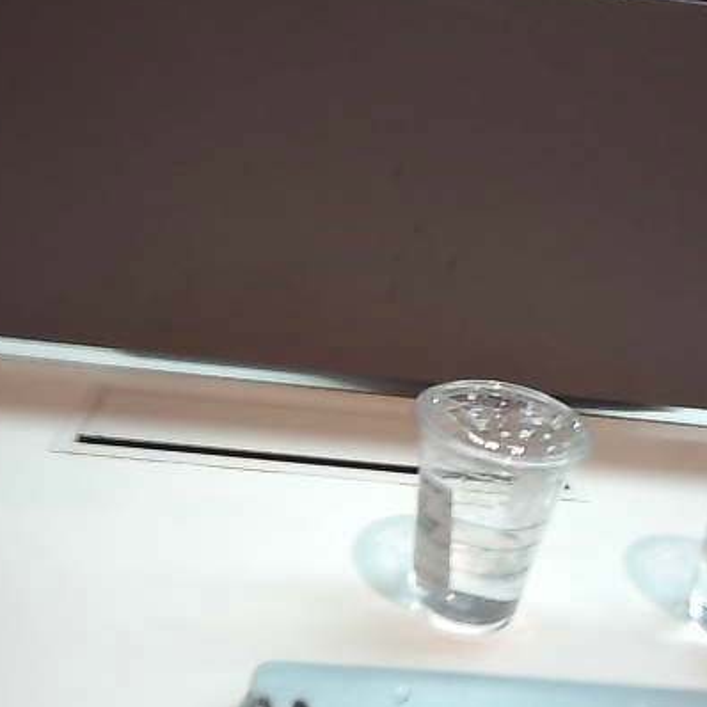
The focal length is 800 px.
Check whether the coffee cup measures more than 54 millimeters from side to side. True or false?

True.

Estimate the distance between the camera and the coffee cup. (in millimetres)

417 millimeters.

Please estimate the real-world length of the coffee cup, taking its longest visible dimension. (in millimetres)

141 millimeters.

